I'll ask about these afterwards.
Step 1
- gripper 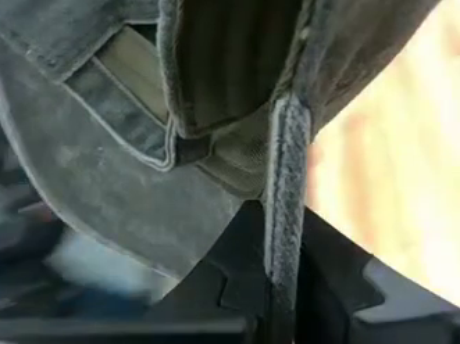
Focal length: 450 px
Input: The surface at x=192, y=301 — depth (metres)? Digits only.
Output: 0.062
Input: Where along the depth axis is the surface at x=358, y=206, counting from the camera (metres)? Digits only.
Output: 0.571
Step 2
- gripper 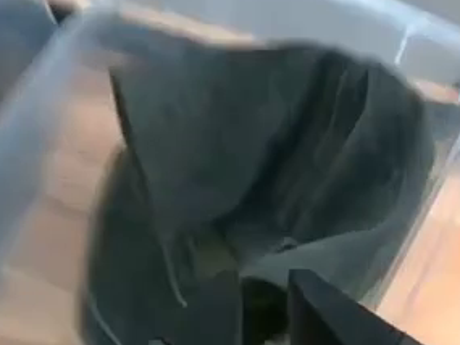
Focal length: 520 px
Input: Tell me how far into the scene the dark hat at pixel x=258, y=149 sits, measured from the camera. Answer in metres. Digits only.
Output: 0.264
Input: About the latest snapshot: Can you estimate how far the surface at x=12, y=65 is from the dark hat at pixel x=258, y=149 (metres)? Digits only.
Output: 0.169
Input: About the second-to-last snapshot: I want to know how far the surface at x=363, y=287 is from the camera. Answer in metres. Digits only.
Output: 0.066
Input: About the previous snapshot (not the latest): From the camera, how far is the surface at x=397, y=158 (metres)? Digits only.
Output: 0.557
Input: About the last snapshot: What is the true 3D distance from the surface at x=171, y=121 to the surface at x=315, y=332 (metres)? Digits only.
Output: 0.201
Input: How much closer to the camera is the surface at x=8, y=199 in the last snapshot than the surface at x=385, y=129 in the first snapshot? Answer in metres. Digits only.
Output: 0.227
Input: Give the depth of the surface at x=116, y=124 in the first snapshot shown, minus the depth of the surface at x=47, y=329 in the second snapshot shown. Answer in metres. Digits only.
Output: -0.206
